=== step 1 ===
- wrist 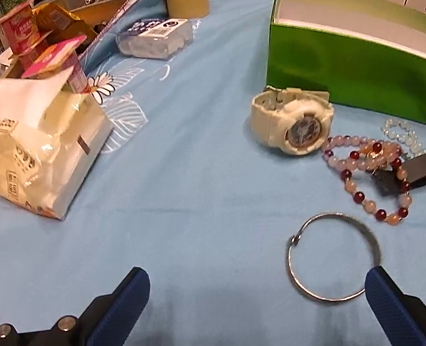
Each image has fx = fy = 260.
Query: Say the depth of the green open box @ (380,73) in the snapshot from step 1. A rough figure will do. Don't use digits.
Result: eighteen centimetres
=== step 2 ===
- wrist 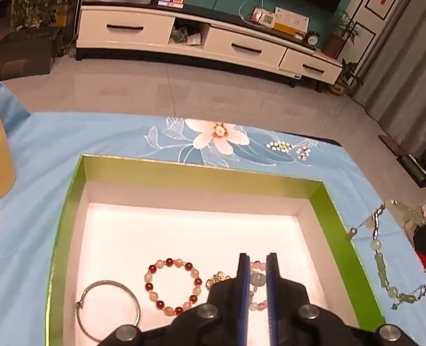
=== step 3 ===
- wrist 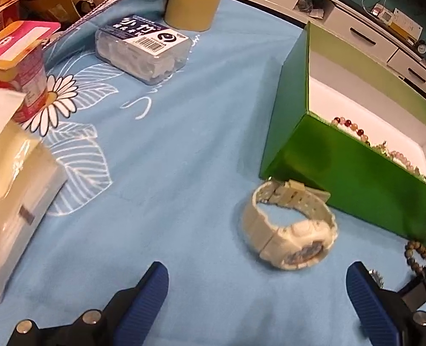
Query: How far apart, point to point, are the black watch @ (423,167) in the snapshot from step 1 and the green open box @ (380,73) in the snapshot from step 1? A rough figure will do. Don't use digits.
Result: nine centimetres
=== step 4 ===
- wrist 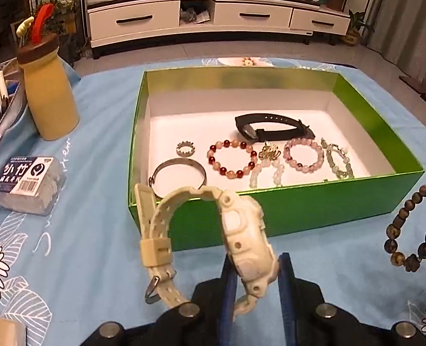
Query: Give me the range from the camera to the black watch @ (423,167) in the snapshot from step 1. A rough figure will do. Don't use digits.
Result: fifteen centimetres
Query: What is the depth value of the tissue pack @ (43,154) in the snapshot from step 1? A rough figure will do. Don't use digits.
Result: sixteen centimetres
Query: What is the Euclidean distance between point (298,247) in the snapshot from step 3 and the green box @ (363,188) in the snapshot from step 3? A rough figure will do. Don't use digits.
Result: eight centimetres
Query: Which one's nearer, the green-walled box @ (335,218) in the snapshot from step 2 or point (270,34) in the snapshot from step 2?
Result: the green-walled box @ (335,218) in the snapshot from step 2
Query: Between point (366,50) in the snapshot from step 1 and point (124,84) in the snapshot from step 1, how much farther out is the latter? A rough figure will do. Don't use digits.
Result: ten centimetres
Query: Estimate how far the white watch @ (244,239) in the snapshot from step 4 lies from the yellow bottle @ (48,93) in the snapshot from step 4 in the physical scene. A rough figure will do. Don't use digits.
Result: thirty-three centimetres
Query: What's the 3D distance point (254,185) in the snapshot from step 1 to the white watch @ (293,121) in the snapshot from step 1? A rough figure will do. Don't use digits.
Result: five centimetres
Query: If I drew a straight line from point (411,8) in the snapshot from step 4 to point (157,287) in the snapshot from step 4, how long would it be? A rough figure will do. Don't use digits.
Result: two hundred eighty-one centimetres
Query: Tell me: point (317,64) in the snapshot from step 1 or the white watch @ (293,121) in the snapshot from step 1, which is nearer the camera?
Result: the white watch @ (293,121) in the snapshot from step 1
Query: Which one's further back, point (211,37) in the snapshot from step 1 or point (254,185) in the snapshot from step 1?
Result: point (211,37) in the snapshot from step 1
